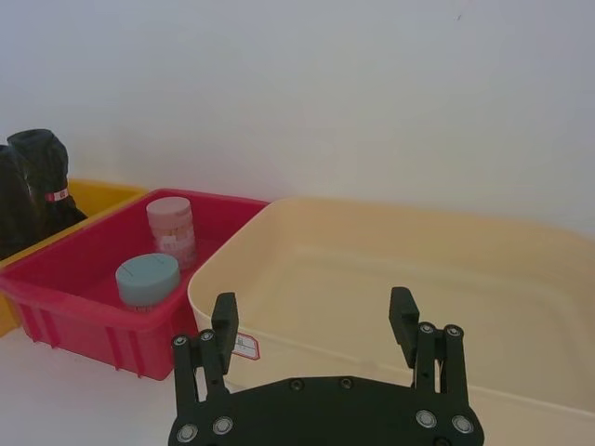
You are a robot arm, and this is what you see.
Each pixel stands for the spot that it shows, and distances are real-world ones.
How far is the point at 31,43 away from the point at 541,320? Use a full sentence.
Measured in 3D, the distance from the point at 31,43 to the point at 541,320 is 70.6 centimetres.

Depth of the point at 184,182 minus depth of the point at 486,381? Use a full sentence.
The additional distance from the camera to the point at 184,182, beyond the point at 486,381, is 20.8 centimetres.

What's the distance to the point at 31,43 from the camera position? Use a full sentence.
Measured from the camera, the point at 31,43 is 48.7 centimetres away.

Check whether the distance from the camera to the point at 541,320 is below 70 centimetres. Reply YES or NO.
YES

